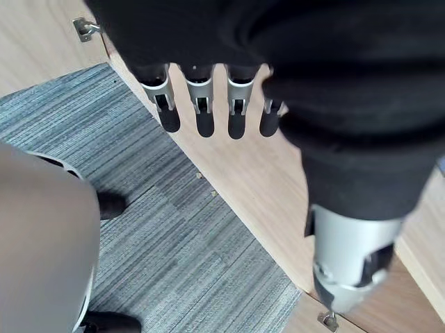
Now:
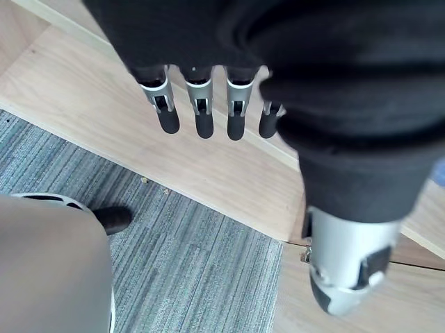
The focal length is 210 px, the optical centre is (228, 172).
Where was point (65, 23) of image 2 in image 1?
hidden
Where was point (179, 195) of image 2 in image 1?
[222, 201]
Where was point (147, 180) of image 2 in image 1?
[201, 177]
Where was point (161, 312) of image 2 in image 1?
[164, 303]
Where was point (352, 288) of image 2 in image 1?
on the gripper
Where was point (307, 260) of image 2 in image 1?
[325, 322]
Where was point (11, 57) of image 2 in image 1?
hidden
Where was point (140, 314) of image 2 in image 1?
[146, 295]
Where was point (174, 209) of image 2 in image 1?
[214, 212]
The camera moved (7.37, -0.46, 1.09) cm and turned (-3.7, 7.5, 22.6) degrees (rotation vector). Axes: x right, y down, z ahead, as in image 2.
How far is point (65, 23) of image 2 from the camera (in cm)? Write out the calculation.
Same point in image 1: hidden, so can't triangulate
Depth by eye: about 14.7 cm
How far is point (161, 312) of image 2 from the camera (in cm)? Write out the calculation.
Same point in image 1: (164, 303)
Lens distortion: small
Without the rotation = (164, 303) rotated by (3.7, -7.5, -22.6) degrees = (190, 308)
Parallax in x = 190 - 161 = 29 px
Pixels from centre = 190 - 228 = -38 px
Depth = (focal length * move right - pixels from centre * move ahead) / parallax = (210 * 7.37 - (-38) * 1.09) / 29 = (1547.7 - (-41.42)) / 29 = 1589.12 / 29 = 54.8 cm
